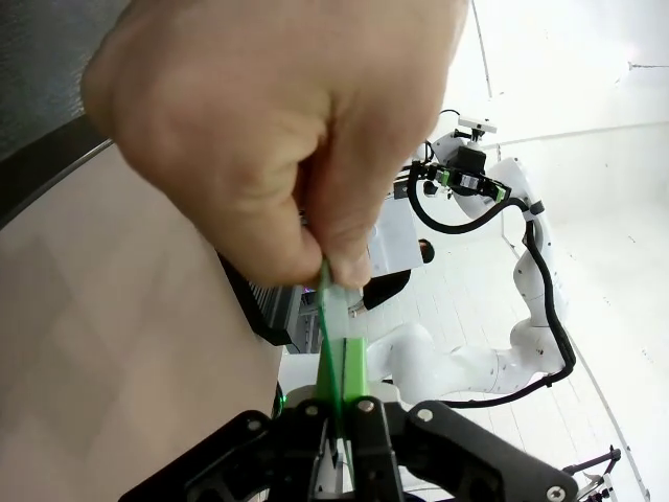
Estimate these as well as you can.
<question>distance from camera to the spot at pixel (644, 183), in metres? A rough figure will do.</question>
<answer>Somewhere near 4.14 metres.</answer>
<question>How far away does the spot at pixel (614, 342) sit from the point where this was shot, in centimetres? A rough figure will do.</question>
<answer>I'd say 288 centimetres.</answer>
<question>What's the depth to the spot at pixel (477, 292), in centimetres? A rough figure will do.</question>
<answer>I'd estimate 414 centimetres.</answer>
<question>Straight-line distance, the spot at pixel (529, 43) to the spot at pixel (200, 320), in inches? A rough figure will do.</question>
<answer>About 177 inches, straight-line.</answer>
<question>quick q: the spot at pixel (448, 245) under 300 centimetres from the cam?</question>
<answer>no</answer>
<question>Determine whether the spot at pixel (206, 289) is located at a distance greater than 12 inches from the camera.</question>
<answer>yes</answer>
